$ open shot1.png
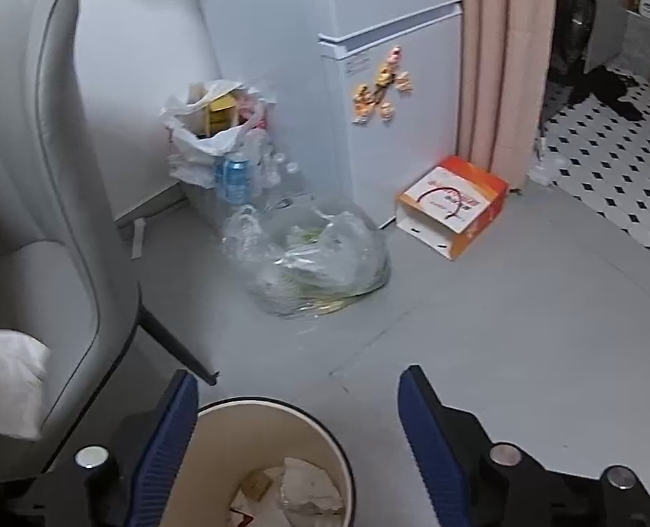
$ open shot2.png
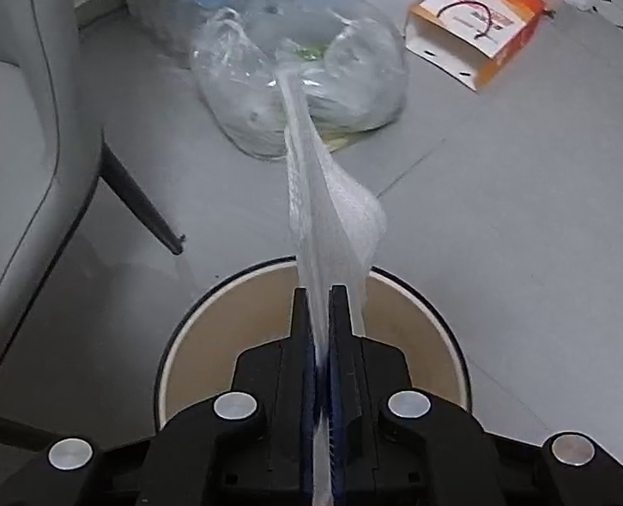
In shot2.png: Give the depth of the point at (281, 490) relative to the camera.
2.8 inches

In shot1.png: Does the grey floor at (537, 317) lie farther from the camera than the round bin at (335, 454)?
yes

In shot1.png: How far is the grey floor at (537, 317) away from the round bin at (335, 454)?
29.3 inches

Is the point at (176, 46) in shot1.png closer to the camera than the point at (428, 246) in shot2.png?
no

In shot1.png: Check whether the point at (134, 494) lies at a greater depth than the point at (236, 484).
no

